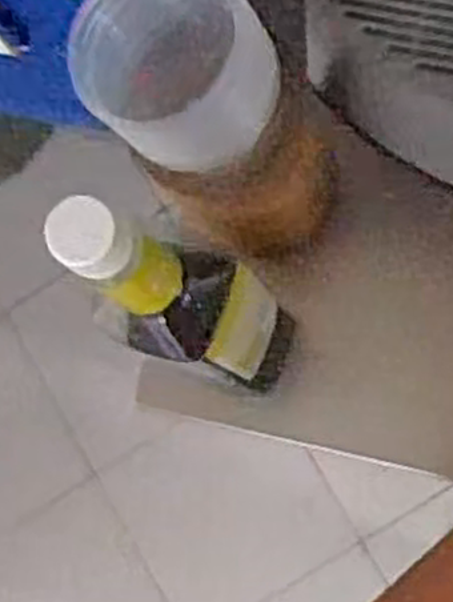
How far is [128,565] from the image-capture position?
1.527 metres

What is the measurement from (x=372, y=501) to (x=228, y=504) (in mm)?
260

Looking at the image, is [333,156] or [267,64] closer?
[267,64]

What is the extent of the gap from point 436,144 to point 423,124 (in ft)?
0.049

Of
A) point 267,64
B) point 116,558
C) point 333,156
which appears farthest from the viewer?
point 116,558

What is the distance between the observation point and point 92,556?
5.067 ft

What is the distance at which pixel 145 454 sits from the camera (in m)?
1.530

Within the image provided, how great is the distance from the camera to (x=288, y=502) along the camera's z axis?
1.538 m

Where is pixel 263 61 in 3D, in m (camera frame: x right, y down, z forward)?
(0.020, -0.118, 0.513)

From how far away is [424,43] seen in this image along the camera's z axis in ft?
1.992

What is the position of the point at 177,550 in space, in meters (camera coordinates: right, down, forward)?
(-0.075, 0.382, 1.496)

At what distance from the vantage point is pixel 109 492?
5.047 feet

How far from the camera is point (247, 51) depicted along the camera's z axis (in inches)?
19.92

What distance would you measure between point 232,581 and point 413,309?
0.952 metres

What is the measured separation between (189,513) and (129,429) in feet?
0.521

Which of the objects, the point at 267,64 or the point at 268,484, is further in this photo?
the point at 268,484

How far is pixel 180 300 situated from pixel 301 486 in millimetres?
1099

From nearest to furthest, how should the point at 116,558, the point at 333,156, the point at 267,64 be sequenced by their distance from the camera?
the point at 267,64
the point at 333,156
the point at 116,558

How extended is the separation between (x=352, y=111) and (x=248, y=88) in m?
0.143

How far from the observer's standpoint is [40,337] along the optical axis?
1.551m

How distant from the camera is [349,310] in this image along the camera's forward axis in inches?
26.03

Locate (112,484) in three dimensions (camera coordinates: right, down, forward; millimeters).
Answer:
(-176, 286, 1542)

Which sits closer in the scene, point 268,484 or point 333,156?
point 333,156
